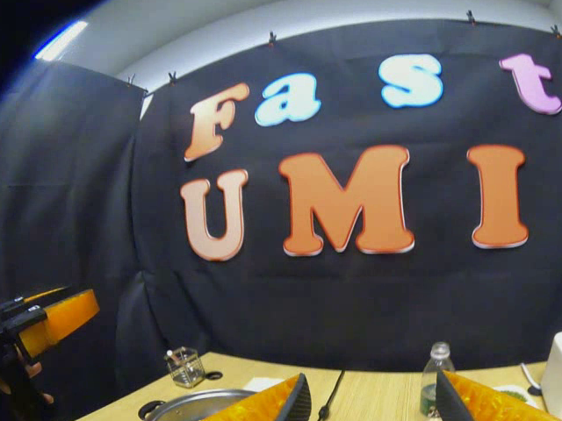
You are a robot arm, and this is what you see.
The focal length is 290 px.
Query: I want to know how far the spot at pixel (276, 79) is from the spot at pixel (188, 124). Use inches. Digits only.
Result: 13.7
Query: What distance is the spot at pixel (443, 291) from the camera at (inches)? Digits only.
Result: 22.8
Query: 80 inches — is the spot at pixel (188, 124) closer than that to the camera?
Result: yes
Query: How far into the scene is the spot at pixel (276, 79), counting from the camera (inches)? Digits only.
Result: 31.2
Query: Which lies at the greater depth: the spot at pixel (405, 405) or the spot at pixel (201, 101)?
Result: spot at pixel (201, 101)
